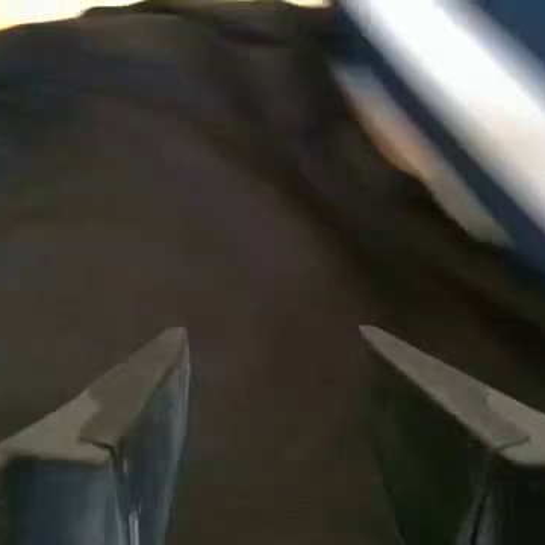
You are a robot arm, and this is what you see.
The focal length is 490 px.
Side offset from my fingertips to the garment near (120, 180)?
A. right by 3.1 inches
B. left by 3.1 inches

B

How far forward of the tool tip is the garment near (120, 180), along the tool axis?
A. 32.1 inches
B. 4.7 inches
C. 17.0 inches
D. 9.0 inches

D

